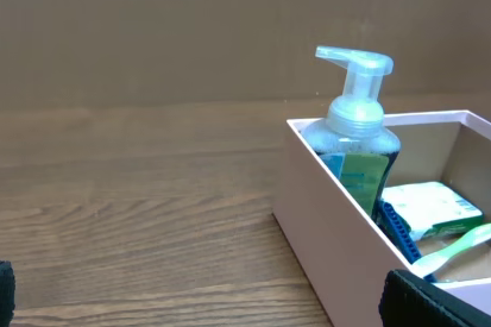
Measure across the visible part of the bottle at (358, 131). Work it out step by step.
True size ≈ 6.9 cm
Edges: (312, 123), (397, 138)
Size in pixels = √((397 − 312)² + (138 − 123)²) = 86 px
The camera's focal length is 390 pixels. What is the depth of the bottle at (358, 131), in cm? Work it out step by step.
Distance from the camera = focal length × true size ÷ size in pixels = 390 × 6.9 ÷ 86 = 31.3 cm
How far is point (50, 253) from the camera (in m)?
0.34
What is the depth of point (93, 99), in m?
0.60
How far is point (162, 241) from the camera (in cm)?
35.1
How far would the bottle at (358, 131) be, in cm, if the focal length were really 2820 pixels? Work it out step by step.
Distance from the camera = focal length × true size ÷ size in pixels = 2820 × 6.9 ÷ 86 = 226.3 cm
